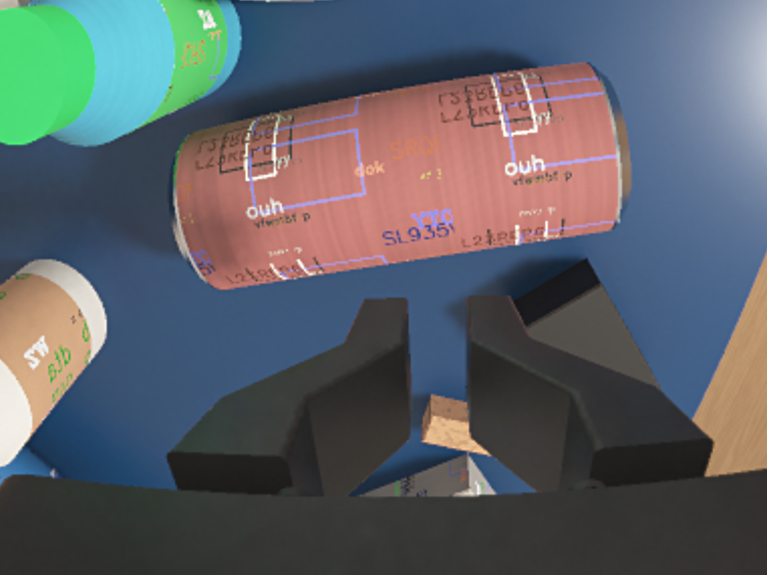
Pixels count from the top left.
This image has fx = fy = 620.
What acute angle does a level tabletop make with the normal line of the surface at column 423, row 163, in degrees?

71 degrees

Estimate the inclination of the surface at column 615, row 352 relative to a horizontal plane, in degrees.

0 degrees

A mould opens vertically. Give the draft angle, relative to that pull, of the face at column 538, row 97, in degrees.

39 degrees

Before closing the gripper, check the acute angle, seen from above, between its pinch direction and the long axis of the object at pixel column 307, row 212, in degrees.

8 degrees

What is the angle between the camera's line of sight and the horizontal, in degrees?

64 degrees

